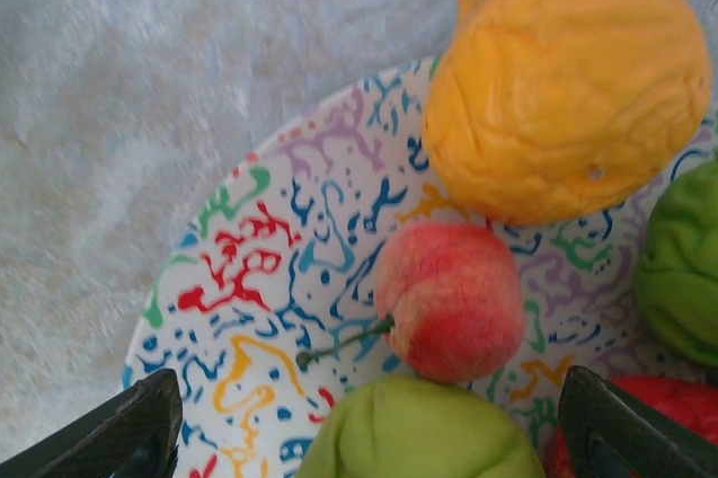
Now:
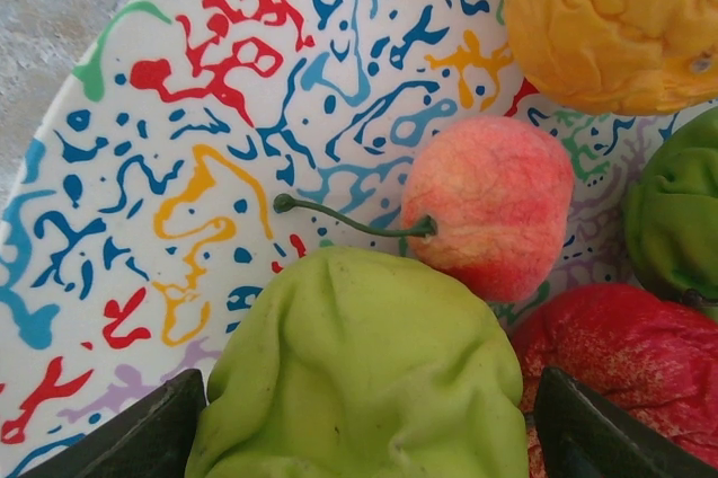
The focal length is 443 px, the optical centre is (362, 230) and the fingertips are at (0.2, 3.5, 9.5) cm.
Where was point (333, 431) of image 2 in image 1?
out of view
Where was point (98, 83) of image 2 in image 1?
[158, 316]
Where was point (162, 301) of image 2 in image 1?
[230, 463]
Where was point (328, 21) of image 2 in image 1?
[308, 218]
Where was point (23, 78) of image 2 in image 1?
[122, 319]
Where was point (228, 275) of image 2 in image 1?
[276, 432]
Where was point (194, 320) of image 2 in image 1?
[257, 475]
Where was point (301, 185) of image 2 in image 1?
[317, 346]
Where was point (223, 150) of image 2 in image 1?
[253, 335]
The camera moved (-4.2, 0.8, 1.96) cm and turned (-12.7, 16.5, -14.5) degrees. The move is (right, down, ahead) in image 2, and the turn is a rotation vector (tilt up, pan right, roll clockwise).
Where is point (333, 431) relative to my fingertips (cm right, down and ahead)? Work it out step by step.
In image 1: out of view, so can't triangulate
Depth by eye: about 6.9 cm
Right of the camera = (x - centre x) * depth / focal length = (333 - 362) * 6.9 / 443 = -0.5 cm
Down from the camera = (y - centre y) * depth / focal length = (431 - 230) * 6.9 / 443 = 3.1 cm
Offset = (right, down, depth) - fingertips = (-0.5, 3.1, 6.9) - (0.2, 3.5, 9.5) = (-0.7, -0.4, -2.6) cm
Between the fingers? maybe
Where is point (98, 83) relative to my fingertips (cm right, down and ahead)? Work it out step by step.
In image 1: (158, 316)
Lens distortion: small
Without the rotation = (158, 316) rotated by (12.7, -16.5, 14.5) degrees = (-29, 142)
Parallax in x = -29 - 98 = -127 px
Pixels from centre = -29 - 362 = -391 px
Depth = (focal length * move right - pixels from centre * move ahead) / parallax = (443 * (-4.2) - (-391) * 1.96) / (-127) = (-1860.6 - (-766.36)) / (-127) = -1094.24 / (-127) = 8.6 cm
Right of the camera = (x - centre x) * depth / focal length = (98 - 362) * 8.6 / 443 = -5.1 cm
Down from the camera = (y - centre y) * depth / focal length = (83 - 230) * 8.6 / 443 = -2.9 cm
Offset = (right, down, depth) - fingertips = (-5.1, -2.9, 8.6) - (0.2, 3.5, 9.5) = (-5.3, -6.4, -0.9) cm
Between the fingers? no
